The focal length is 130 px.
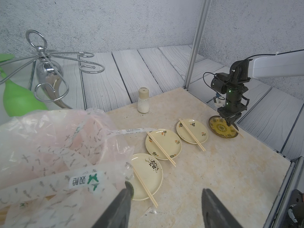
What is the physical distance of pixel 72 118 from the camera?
264mm

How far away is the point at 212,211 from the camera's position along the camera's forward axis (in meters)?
0.067

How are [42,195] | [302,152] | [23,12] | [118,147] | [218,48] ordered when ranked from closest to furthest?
[42,195], [118,147], [23,12], [302,152], [218,48]

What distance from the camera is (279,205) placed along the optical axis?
0.372 m

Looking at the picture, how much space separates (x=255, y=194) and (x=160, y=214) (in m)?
0.335

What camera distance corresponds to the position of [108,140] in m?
0.221

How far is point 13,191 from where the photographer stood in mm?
179

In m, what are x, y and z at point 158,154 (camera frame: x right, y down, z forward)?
(0.024, 0.146, 0.476)

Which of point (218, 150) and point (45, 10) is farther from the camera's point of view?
point (218, 150)

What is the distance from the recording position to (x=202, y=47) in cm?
77.7

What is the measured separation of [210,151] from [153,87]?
458mm

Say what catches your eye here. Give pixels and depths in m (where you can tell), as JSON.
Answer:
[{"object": "sleeve", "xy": [131, 130]}, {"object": "bin bag", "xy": [44, 138], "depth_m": 0.247}]

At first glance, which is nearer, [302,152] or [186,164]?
[186,164]

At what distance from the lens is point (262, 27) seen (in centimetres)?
52.3

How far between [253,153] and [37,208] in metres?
0.687

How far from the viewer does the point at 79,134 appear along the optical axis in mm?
240

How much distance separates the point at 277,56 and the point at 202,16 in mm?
508

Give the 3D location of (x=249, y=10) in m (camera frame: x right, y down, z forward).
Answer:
(0.429, -0.421, 0.545)
